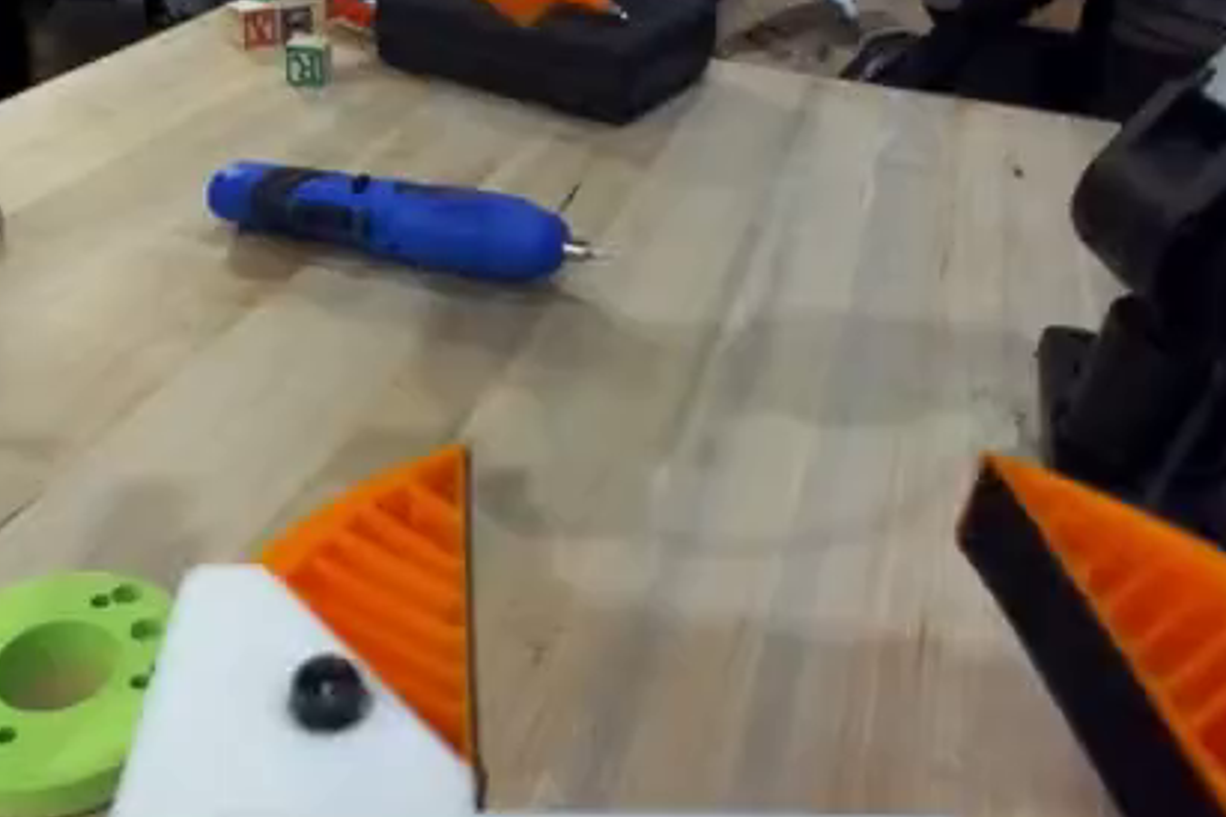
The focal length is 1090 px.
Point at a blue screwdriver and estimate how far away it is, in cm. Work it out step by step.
Location: (439, 228)
Edges: (209, 189), (588, 252)
Span in pixels = sqrt((588 - 209)**2 + (252 - 189)**2) = 384 px
True span ~ 21.7 cm
Distance from the camera = focal length * true span / span in pixels = 1090 * 21.7 / 384 = 61.6 cm
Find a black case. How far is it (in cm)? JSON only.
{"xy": [586, 64], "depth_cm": 78.8}
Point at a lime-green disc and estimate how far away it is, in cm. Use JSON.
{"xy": [31, 675], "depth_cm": 35.1}
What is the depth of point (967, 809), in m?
0.333
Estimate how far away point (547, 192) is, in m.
0.698
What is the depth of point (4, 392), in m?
0.492
